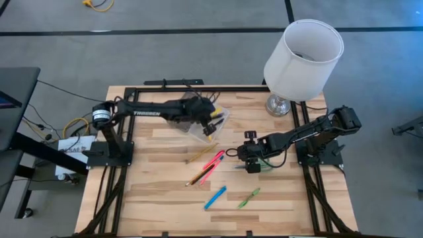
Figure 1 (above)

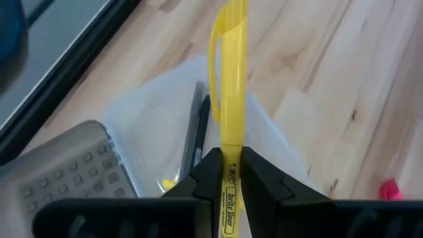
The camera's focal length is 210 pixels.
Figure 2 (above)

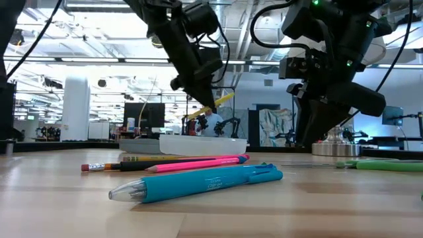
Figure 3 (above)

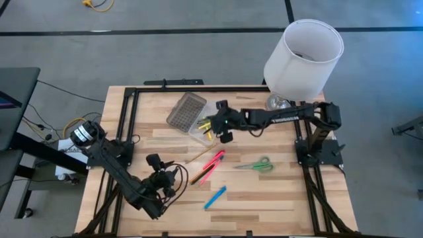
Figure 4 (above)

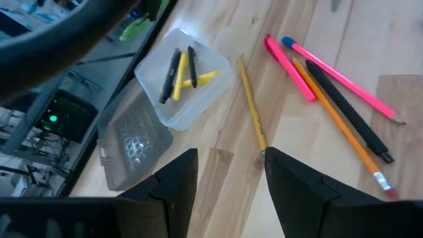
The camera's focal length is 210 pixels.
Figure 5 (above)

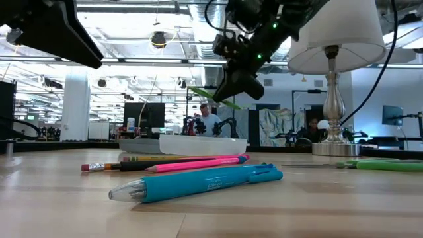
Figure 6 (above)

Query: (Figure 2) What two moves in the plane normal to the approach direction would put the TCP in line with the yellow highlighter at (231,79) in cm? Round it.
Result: 0cm left and 4cm up, then it's aligned.
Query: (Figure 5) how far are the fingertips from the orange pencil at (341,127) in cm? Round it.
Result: It's 15cm.
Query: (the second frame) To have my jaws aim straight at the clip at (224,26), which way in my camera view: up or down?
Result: Go up.
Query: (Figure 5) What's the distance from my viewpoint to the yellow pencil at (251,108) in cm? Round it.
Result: Maybe 28cm.
